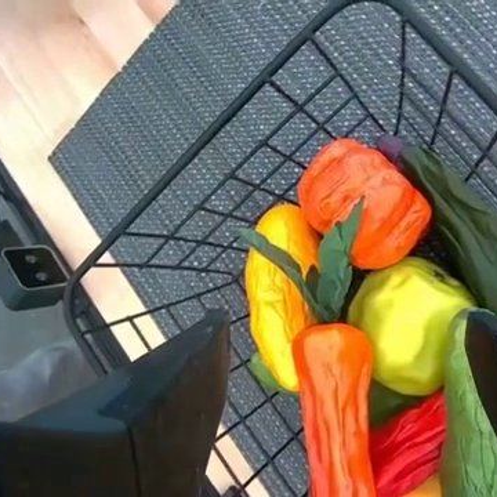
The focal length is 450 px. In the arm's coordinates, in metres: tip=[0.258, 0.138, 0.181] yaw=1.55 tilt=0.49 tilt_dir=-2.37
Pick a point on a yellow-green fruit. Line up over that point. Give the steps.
Yellow-green fruit: pixel (409, 298)
Where the gripper would land: (423, 281)
Gap right in the image ≈ -0.007 m
Gap up in the image ≈ -0.009 m
Image right, in the arm's axes = (cos(yaw), sin(yaw)) = (cos(1.55), sin(1.55)) = (0.021, 1.000)
Image up, in the arm's axes = (-sin(yaw), cos(yaw)) = (-1.000, 0.021)
Move = gap right × image right + gap up × image up = -0.007 × (0.021, 1.000) + (-0.009) × (-1.000, 0.021) = (0.009, -0.007) m
Goal = tip + move = (0.258, 0.138) + (0.009, -0.007) = (0.267, 0.131) m
Distance to move = √(0.009² + (-0.007)²) = 0.011 m
Already lined up (within 0.02 m)? 0.011 < 0.02, so yes
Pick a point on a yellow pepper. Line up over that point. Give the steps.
Yellow pepper: pixel (280, 316)
Where the gripper would land: (423, 281)
Gap right in the image ≈ -0.077 m
Gap up in the image ≈ -0.022 m
Image right, in the arm's axes = (cos(yaw), sin(yaw)) = (cos(1.55), sin(1.55)) = (0.021, 1.000)
Image up, in the arm's axes = (-sin(yaw), cos(yaw)) = (-1.000, 0.021)
Move = gap right × image right + gap up × image up = -0.077 × (0.021, 1.000) + (-0.022) × (-1.000, 0.021) = (0.020, -0.077) m
Goal = tip + move = (0.258, 0.138) + (0.020, -0.077) = (0.278, 0.061) m
Distance to move = √(0.020² + (-0.077)²) = 0.080 m
Already lined up (within 0.02 m)? 0.080 ≥ 0.02, so no
